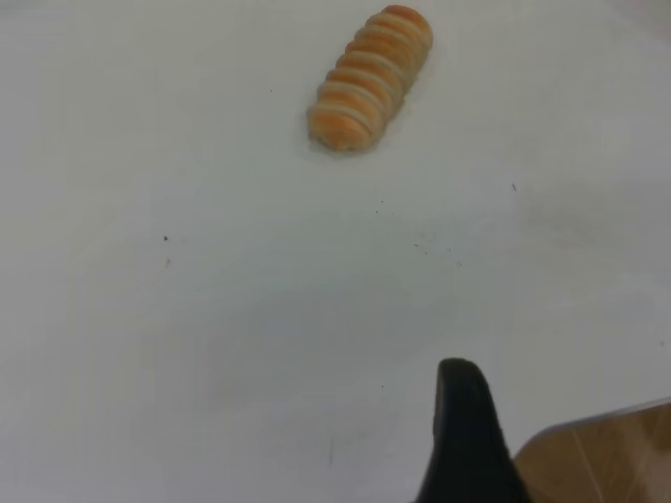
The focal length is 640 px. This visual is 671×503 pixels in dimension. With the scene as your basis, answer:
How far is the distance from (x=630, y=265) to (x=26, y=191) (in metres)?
0.469

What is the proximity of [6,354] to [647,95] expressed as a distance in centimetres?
53.2

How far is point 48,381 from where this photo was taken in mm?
449

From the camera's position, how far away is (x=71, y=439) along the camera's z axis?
1.408 ft

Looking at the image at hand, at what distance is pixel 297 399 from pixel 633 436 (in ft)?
0.713

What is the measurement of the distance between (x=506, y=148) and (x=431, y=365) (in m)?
0.193

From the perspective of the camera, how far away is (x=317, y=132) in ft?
1.669

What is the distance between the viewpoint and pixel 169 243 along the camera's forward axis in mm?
494

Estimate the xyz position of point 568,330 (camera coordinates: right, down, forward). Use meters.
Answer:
(0.155, 0.049, 0.443)

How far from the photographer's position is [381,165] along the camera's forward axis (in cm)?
51.6

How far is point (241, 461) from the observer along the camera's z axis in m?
0.415

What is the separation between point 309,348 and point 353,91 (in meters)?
0.204

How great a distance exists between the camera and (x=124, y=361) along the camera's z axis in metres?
0.452

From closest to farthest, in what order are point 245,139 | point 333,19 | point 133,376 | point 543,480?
point 543,480 → point 133,376 → point 245,139 → point 333,19

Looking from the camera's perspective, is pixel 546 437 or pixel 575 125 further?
pixel 575 125

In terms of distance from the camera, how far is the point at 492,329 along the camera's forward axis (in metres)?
0.446

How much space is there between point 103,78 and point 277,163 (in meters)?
0.188

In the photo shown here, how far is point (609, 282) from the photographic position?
0.458 meters

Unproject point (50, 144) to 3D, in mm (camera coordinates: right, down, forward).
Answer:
(-246, -97, 546)

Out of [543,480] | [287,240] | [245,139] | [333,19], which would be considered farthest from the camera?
[333,19]

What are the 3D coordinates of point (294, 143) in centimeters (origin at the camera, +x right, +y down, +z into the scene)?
(-4.0, -9.7, 53.2)

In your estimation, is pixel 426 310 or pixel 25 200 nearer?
pixel 426 310
